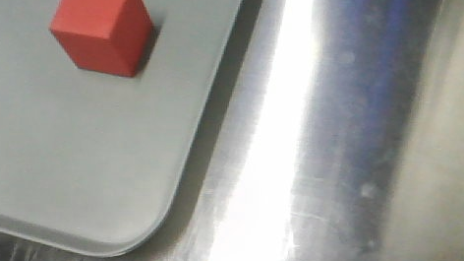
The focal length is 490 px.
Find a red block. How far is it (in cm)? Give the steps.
Pixel: (101, 27)
Edges: (59, 6), (148, 39)
Apparent size = √((148 - 59)² + (39 - 6)²) = 95 px
Actual size ≈ 4.9 cm
Depth = focal length × actual size / apparent size = 490 × 4.9 / 95 = 25.3 cm
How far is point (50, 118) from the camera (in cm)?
27.0
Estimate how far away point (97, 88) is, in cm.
27.0
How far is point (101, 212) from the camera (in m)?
0.243
